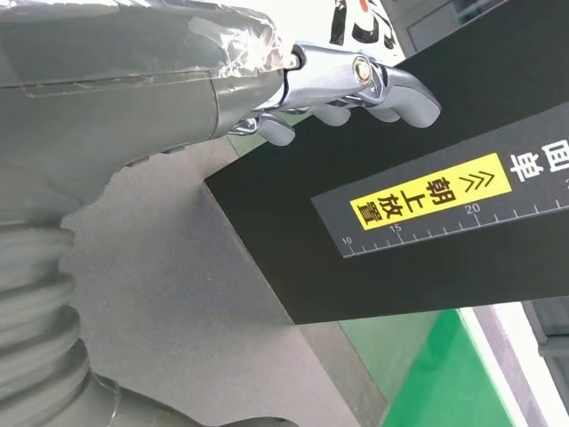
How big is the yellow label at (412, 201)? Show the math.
True size ~ 8.0 cm
Endpoints: (358, 219), (504, 171)
Apparent size = sqrt((504 - 358)**2 + (219 - 171)**2) = 154 px
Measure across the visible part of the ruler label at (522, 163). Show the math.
True size ~ 4.1 cm
Endpoints: (509, 125), (541, 214)
Apparent size = sqrt((541 - 509)**2 + (214 - 125)**2) = 95 px
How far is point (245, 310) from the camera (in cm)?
26.9
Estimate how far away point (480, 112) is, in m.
0.16
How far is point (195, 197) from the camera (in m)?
0.26
